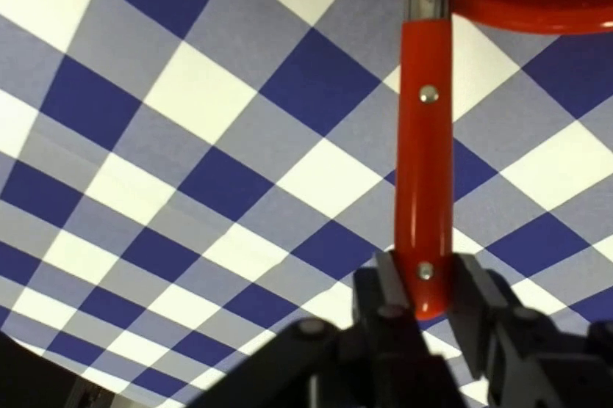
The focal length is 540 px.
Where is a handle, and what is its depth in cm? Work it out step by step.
Location: (426, 134)
Endpoints: (397, 167), (452, 169)
Apparent span = √((452 − 397)² + (169 − 167)²) = 55 px
Physical span ≈ 1.6 cm
Depth = focal length × physical span / apparent span = 540 × 1.6 / 55 = 15.7 cm
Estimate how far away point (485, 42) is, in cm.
22.6
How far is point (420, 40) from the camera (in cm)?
15.4
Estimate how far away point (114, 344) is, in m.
0.460
